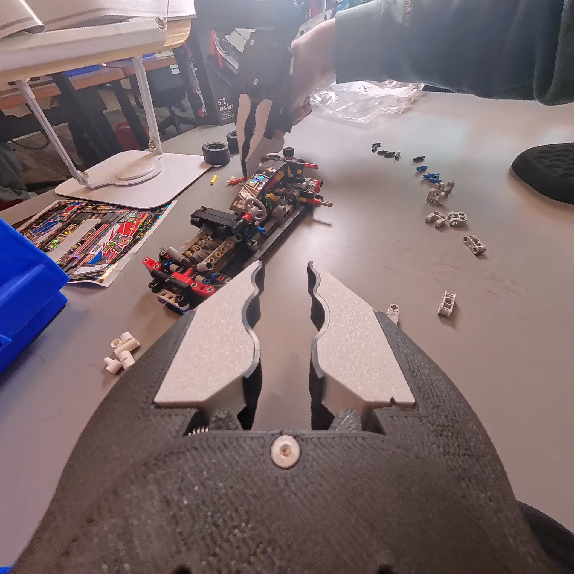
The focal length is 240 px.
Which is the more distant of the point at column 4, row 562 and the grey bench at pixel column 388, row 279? the grey bench at pixel column 388, row 279
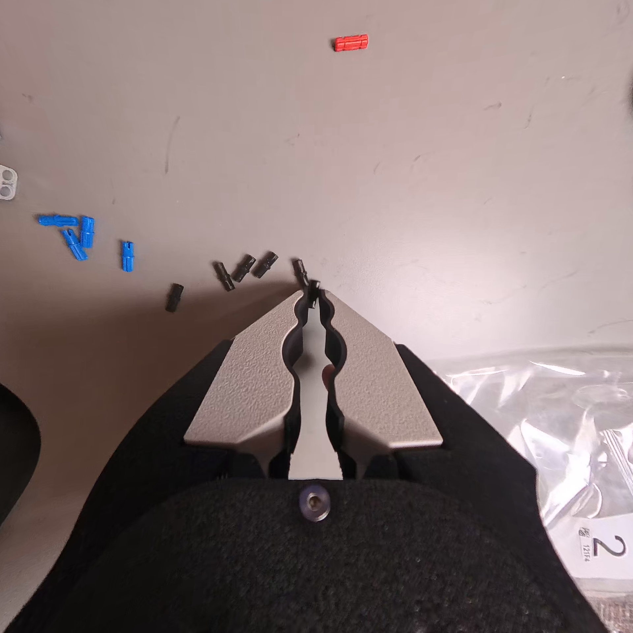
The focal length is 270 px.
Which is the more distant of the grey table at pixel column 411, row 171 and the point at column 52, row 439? the point at column 52, row 439
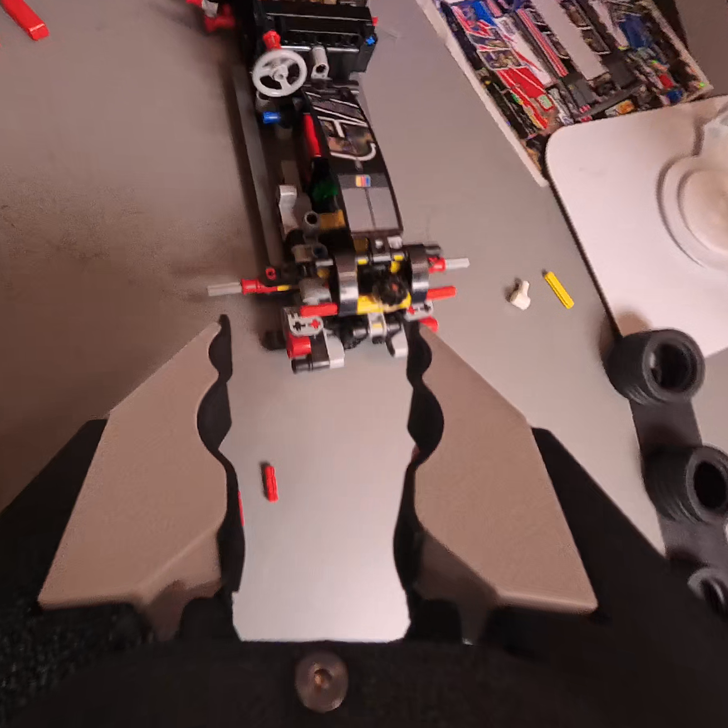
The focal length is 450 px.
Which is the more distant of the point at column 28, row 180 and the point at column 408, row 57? the point at column 408, row 57
